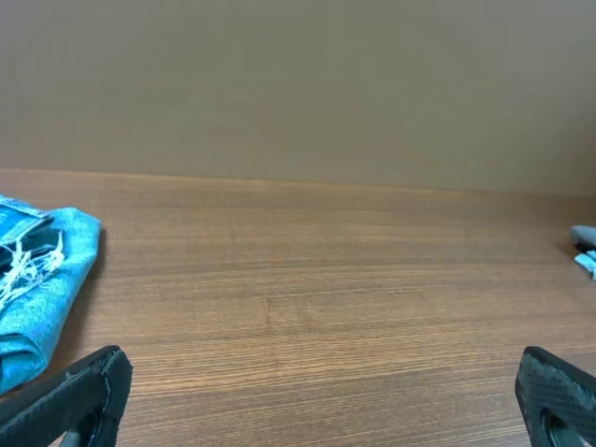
the spot at pixel <474, 277> depth value ... 47.3 centimeters
the plain tan wall at <325, 86> depth value ... 57.7 centimeters
the spot at pixel <385, 167> depth value ... 66.6 centimeters
the spot at pixel <251, 87> depth value ... 55.9 centimeters
the spot at pixel <273, 366> depth value ... 32.1 centimeters
the spot at pixel <129, 247> depth value ... 43.5 centimeters
the spot at pixel <544, 379> vs the spot at pixel <354, 253> closest ... the spot at pixel <544, 379>
distance from the spot at pixel <273, 366> to the plain tan wall at <325, 86> ... 40.7 centimeters
